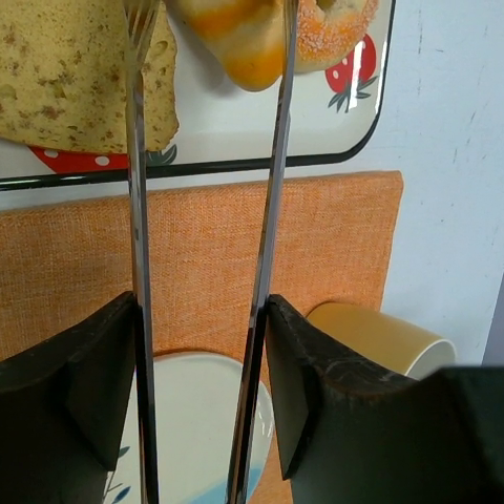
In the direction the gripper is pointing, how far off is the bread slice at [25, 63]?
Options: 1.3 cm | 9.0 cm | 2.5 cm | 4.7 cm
9.0 cm
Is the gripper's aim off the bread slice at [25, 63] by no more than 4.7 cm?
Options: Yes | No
No
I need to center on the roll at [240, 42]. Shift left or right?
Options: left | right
right
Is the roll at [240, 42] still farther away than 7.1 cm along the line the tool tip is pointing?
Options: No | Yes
Yes
